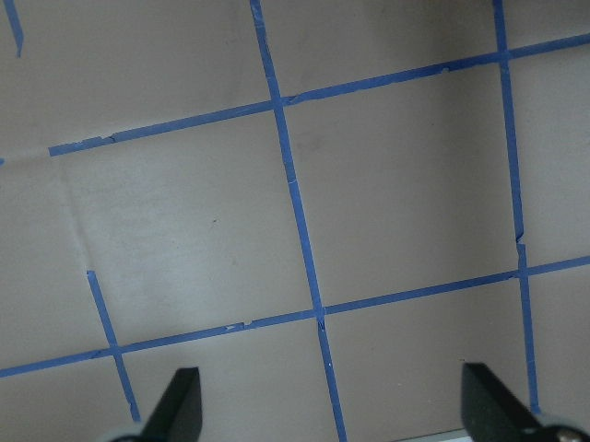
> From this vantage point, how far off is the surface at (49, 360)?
50.7 centimetres.
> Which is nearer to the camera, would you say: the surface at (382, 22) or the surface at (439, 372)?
The surface at (382, 22).
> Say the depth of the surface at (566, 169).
46.3 centimetres.
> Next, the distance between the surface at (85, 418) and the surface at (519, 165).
59.3 centimetres.
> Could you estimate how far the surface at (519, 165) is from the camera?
46.2 centimetres.
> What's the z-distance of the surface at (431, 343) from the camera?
50.7 centimetres.
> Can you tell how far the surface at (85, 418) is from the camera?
52.5 centimetres.
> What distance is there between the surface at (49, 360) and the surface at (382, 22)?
53.7 centimetres.
